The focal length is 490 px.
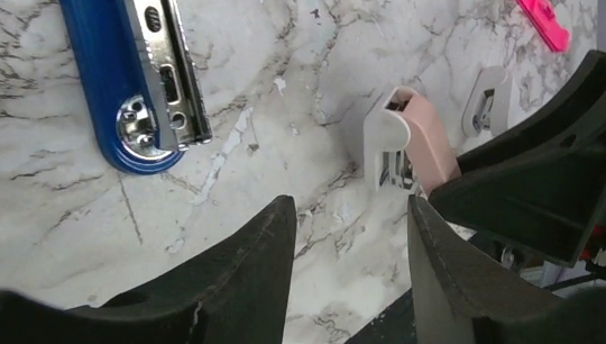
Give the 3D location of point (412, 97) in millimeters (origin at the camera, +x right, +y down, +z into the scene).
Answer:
(57, -39, 246)

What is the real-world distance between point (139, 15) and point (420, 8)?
22.4 centimetres

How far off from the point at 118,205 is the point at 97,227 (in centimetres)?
1.1

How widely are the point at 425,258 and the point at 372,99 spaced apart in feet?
0.741

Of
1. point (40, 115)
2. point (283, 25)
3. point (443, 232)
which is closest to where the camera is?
point (443, 232)

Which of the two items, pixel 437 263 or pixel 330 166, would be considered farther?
pixel 330 166

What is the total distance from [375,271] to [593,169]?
0.167m

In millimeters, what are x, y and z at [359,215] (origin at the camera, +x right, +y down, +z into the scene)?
(38, 28, 320)

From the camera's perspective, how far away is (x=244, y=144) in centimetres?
24.9

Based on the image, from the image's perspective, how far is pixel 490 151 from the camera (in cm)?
26.5

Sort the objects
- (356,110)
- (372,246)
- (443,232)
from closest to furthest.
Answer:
1. (443,232)
2. (356,110)
3. (372,246)

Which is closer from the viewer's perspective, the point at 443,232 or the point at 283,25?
the point at 443,232

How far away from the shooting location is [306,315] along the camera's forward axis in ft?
0.978

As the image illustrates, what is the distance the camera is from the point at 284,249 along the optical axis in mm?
125

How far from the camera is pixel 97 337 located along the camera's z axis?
49 millimetres

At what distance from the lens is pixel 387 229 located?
0.344 meters

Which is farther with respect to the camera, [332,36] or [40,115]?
[332,36]

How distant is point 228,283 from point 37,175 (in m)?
0.133

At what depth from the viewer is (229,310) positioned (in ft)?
0.258

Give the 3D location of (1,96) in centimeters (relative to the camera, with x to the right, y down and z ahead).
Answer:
(-10.0, -2.6, 17.7)

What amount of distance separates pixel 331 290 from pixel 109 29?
19.9cm

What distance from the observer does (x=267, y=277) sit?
10.5 cm

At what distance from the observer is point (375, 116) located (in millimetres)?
244
